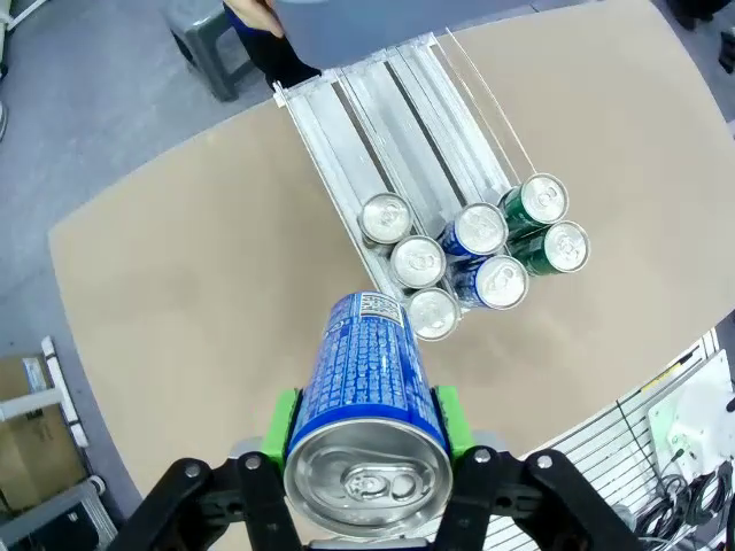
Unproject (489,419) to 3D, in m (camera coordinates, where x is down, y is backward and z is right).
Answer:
(0.188, -0.513, 0.160)

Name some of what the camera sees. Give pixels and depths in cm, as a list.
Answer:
- can (366, 379): 13.4 cm

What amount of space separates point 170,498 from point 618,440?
0.793 metres

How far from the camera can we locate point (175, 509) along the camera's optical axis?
0.091m

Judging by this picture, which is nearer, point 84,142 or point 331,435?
point 331,435

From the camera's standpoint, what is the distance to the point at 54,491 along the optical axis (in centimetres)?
109.7

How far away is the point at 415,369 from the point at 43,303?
1.879m

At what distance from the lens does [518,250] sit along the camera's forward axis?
45.9 cm

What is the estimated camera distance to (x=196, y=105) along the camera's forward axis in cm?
145.0

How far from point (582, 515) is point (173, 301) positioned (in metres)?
0.545

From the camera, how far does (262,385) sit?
51.7 cm

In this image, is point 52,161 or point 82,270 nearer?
point 82,270

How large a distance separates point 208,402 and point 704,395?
2.807 ft

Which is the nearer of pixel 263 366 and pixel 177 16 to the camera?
pixel 263 366

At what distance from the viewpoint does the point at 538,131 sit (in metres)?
0.530

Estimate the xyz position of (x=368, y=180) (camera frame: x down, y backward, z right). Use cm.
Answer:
(-12.6, -52.4, -0.2)

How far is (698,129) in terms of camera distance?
1.744 feet

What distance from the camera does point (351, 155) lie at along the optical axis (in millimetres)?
526
